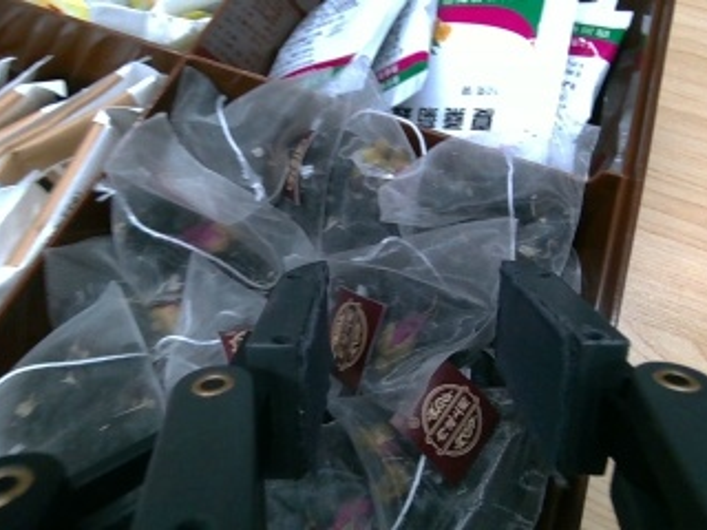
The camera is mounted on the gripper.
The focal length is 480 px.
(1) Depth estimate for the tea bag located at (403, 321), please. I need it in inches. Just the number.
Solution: 4.3
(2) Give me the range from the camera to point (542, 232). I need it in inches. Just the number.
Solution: 4.7
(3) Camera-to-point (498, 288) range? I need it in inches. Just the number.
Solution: 4.3
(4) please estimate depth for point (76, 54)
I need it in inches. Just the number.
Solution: 6.1
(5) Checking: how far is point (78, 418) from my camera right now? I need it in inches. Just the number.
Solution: 4.3
